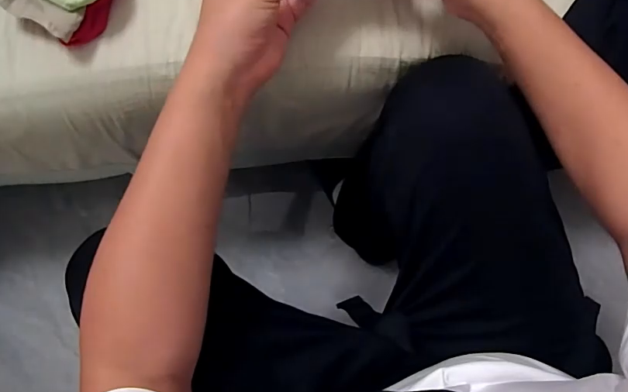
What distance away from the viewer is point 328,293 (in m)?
0.90

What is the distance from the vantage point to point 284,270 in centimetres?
91.4

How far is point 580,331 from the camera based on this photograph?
0.43 m

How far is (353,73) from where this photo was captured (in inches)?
17.64

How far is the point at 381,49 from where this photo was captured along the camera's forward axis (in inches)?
16.91

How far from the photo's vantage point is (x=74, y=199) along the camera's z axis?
856 millimetres

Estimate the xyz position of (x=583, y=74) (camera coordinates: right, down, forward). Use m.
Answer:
(0.196, -0.094, 0.306)

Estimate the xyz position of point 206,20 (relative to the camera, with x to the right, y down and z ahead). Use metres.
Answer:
(-0.089, -0.133, 0.348)

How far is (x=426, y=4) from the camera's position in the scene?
0.42 meters

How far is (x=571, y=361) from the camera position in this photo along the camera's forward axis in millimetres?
426

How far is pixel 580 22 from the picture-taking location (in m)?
0.41
